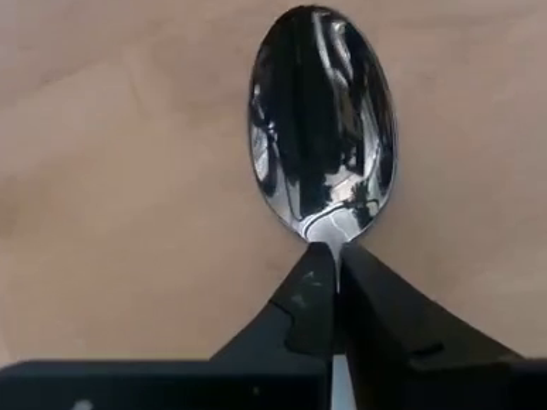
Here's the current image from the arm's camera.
Input: What's the camera depth reading for the spoon located at column 320, row 123 (cm)?
Output: 11.2 cm
Input: Range to point column 518, row 109 (cm)?
Output: 10.7 cm
Input: What depth does the camera see point column 540, row 129 at (cm)?
Output: 10.5 cm
Input: please estimate depth for point column 228, row 147
[cm]
Output: 11.8 cm
